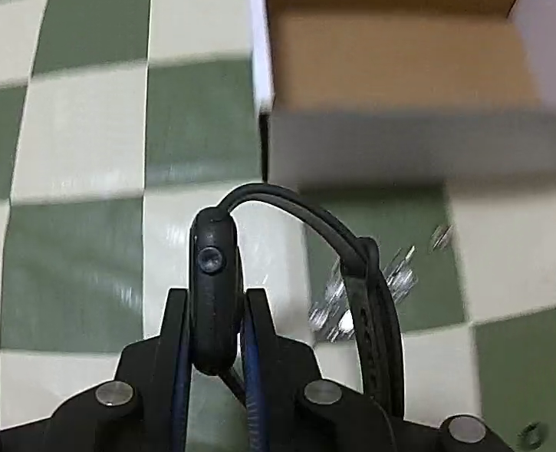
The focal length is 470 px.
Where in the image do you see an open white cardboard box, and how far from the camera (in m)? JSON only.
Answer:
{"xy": [425, 57], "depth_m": 0.256}

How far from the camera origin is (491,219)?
0.747 feet

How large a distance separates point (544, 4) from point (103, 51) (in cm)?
27.1

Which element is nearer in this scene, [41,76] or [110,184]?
[110,184]

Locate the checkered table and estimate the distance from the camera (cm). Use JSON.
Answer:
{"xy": [87, 133], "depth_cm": 23.6}

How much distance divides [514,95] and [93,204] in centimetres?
24.7

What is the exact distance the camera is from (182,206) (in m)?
0.23

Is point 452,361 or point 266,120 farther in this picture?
point 452,361

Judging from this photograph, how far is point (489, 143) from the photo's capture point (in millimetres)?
193

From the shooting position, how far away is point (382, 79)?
0.25 m

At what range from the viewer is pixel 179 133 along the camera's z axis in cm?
23.8

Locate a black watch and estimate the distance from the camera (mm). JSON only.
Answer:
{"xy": [214, 272], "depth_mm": 101}

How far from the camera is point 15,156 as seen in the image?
0.23m

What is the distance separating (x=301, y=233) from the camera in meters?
0.22

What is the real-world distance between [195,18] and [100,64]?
0.06 metres

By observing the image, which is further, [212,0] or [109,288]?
[212,0]

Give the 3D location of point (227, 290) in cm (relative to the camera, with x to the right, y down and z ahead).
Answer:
(-1.1, 1.4, 10.2)

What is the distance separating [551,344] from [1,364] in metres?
0.27

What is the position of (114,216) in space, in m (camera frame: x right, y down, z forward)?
(-0.080, -0.004, 0.222)

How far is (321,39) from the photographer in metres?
0.26
